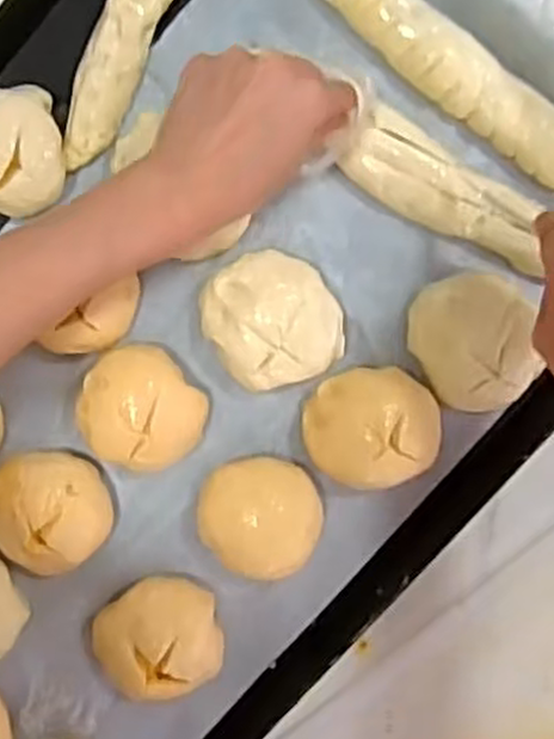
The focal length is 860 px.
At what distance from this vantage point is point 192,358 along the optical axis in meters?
0.526

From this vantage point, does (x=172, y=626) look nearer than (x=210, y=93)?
No

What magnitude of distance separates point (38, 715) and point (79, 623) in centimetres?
6.6

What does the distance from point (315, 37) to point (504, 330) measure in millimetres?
204

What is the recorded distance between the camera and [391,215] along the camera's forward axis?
1.738ft

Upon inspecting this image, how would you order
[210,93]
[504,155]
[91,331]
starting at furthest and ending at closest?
[504,155], [91,331], [210,93]

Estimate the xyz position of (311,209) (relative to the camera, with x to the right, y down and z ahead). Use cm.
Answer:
(1.7, -9.5, 52.6)

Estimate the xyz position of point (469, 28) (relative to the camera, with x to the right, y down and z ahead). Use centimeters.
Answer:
(10.8, -19.8, 53.4)

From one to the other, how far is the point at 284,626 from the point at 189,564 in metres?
0.069

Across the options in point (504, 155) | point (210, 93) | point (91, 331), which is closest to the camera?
point (210, 93)

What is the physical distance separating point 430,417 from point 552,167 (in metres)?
0.159

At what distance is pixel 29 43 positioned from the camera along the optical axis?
0.510 meters

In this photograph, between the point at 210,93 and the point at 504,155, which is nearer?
the point at 210,93

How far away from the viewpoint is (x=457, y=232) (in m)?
0.529

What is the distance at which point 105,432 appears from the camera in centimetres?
48.8

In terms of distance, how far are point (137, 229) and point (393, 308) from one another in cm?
18.9

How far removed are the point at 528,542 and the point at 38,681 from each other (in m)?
0.317

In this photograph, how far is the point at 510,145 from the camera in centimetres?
53.1

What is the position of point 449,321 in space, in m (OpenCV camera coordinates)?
(0.094, -0.026, 0.509)

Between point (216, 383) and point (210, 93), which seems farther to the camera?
point (216, 383)

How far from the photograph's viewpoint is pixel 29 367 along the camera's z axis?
1.667 feet

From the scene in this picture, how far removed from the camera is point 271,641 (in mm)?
528

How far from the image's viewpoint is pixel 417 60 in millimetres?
519
